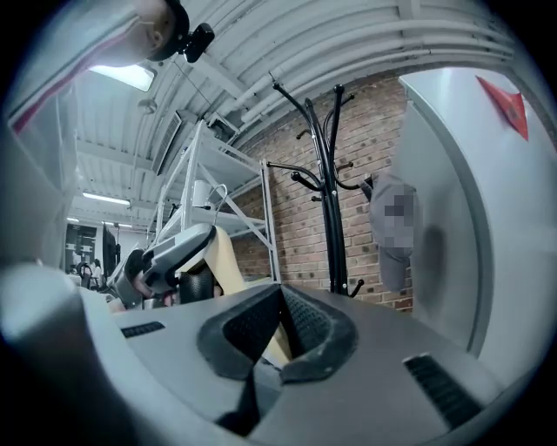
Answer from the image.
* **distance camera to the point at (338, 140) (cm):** 84.2
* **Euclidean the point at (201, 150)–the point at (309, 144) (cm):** 80.8
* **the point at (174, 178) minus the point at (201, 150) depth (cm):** 14.8
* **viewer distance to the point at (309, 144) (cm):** 97.9
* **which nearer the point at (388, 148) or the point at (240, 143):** point at (388, 148)
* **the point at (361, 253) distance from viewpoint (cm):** 69.9
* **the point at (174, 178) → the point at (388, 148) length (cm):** 155.9
